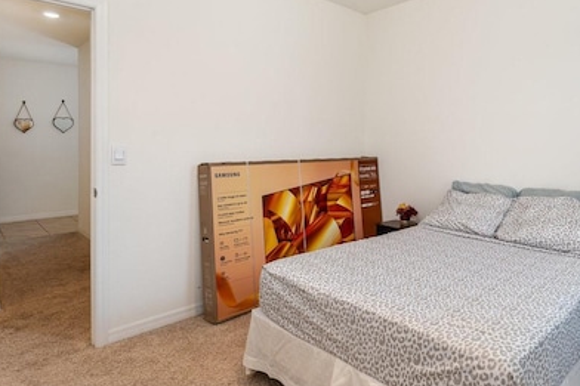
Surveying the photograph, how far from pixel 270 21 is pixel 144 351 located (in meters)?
2.56

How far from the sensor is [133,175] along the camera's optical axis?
286 centimetres

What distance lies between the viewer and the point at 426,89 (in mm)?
3488

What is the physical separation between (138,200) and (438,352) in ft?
7.21

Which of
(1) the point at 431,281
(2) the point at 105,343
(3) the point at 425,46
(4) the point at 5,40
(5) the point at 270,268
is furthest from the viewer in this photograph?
(4) the point at 5,40

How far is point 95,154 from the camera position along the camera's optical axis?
8.92 ft

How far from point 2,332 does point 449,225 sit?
309 centimetres

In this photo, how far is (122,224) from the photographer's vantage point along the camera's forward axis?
2856 mm

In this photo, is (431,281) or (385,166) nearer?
(431,281)

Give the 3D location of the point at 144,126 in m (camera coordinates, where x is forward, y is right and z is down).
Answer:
(2.86, -0.95, -0.47)

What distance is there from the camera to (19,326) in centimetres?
318

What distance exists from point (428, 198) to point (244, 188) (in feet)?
5.49

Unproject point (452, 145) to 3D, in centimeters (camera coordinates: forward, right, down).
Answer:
(334, 144, -42)

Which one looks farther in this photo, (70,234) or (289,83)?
(70,234)

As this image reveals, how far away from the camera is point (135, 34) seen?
274cm

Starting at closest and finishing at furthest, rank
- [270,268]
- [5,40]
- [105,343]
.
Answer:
[270,268] < [105,343] < [5,40]

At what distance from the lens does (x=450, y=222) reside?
286cm

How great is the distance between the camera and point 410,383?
58.7 inches

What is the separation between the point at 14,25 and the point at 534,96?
5498mm

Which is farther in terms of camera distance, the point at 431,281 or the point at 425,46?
the point at 425,46

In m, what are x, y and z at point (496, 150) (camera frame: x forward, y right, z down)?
(3.00, 1.67, -0.34)

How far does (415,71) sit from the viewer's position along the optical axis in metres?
3.58

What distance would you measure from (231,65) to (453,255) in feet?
7.07
